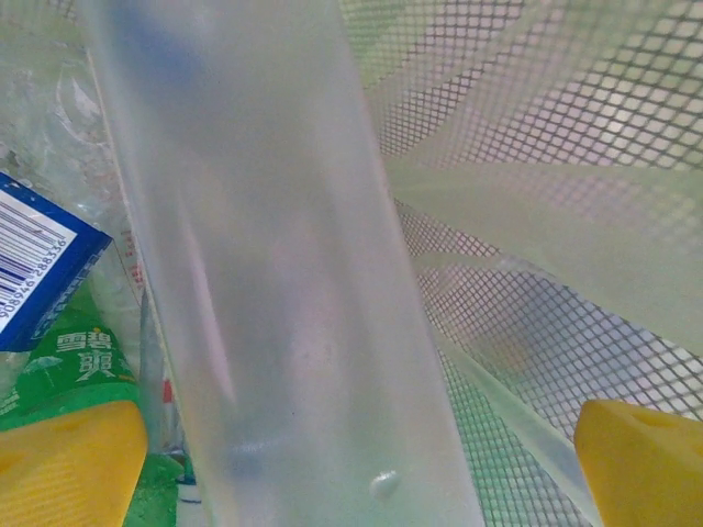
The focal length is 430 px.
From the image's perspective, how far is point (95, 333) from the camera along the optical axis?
176 millimetres

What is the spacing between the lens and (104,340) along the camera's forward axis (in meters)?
0.177

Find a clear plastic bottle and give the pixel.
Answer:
(287, 275)

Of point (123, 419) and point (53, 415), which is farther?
point (53, 415)

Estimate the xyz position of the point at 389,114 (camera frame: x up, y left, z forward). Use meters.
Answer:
(0.090, -0.023, 0.262)

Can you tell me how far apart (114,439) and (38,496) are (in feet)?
0.061

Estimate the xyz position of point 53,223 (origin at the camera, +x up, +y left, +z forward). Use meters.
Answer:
(0.011, 0.081, 0.116)

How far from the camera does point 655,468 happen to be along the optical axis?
0.230 feet

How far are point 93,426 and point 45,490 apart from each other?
0.045 feet

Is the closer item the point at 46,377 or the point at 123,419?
the point at 123,419

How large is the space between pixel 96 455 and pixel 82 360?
0.097 metres

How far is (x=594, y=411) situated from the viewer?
8.8 centimetres

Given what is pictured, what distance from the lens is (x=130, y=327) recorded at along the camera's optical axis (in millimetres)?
188

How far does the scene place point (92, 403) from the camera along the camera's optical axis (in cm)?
15.6

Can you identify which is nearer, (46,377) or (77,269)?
(77,269)

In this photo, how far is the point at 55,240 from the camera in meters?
0.117

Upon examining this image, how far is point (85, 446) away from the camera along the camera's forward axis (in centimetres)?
7.6

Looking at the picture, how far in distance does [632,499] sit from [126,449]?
9.8 centimetres
